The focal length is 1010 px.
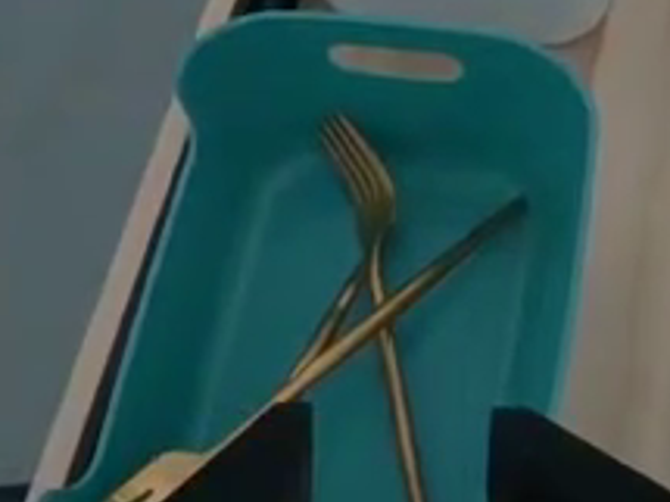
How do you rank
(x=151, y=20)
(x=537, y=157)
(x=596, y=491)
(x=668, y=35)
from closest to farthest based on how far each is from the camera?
(x=596, y=491) < (x=537, y=157) < (x=668, y=35) < (x=151, y=20)

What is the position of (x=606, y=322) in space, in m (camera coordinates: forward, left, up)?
(0.370, -0.099, -0.027)

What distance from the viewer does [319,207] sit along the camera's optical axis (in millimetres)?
404

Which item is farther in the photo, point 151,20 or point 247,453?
point 151,20

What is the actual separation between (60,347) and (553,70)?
1095mm

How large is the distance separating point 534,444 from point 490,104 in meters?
0.28

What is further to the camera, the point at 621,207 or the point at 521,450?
the point at 621,207

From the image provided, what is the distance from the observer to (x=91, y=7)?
153.2cm

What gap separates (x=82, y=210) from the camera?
1.39m

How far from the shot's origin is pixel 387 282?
0.39m

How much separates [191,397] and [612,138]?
0.19m

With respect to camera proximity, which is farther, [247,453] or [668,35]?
[668,35]

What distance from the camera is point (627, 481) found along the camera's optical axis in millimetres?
85

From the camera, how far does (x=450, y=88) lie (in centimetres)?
36.0

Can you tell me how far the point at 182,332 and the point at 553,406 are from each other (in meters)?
0.14

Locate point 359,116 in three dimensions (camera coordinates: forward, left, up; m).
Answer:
(0.386, -0.009, 0.050)

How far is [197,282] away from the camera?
14.76 inches

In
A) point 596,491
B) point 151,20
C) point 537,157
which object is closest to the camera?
point 596,491

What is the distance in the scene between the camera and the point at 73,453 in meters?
0.37

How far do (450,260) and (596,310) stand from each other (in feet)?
0.19

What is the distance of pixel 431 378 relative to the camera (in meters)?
0.37

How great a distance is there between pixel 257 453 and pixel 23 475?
4.119 ft

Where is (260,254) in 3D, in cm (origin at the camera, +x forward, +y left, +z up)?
(39.9, 3.0, -0.2)
